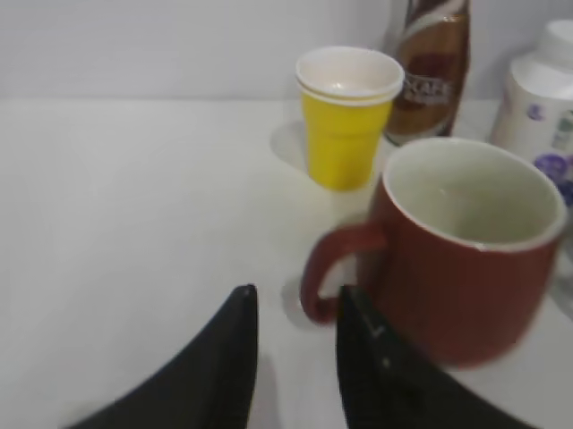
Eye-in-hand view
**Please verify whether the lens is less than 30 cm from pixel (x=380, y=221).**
Yes.

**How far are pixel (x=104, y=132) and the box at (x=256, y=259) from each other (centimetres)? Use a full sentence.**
I don't see the box anywhere in the frame.

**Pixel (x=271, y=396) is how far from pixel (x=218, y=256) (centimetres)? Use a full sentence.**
Measured point to point, pixel (x=218, y=256) and pixel (x=271, y=396) are 9.6 cm apart.

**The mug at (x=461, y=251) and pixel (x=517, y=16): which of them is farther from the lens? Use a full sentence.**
Of the two, the mug at (x=461, y=251) and pixel (x=517, y=16), the farther is pixel (x=517, y=16).

